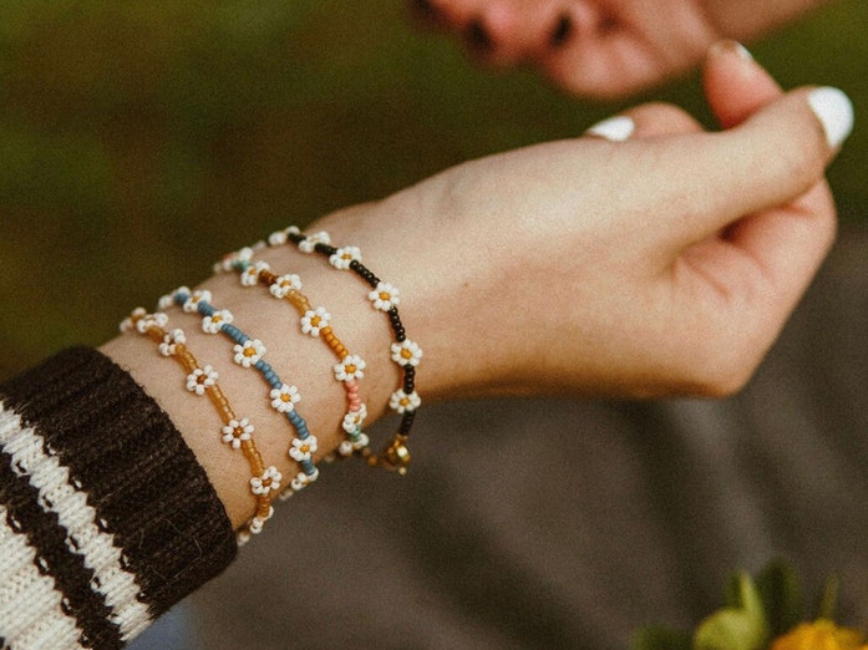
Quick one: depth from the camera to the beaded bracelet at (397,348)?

The beaded bracelet at (397,348) sits about 0.419 metres away.

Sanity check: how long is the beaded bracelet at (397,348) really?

It's about 0.066 metres long.

